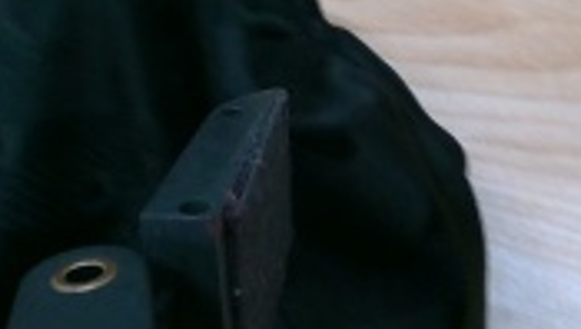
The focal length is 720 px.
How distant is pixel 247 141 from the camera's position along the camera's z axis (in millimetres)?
90

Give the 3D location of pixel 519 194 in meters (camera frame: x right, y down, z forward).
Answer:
(0.063, 0.008, 0.192)

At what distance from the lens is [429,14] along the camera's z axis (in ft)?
0.794

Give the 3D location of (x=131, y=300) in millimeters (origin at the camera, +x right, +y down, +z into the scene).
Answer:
(-14, 12, 69)

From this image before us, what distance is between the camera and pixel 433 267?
0.153 meters

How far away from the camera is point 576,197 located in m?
0.187

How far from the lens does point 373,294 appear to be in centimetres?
15.3

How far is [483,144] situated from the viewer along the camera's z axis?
0.205 m

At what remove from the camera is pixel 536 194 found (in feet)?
0.626

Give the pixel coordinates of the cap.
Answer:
(24, 137)

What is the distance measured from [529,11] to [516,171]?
0.066m

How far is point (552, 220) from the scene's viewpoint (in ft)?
0.606
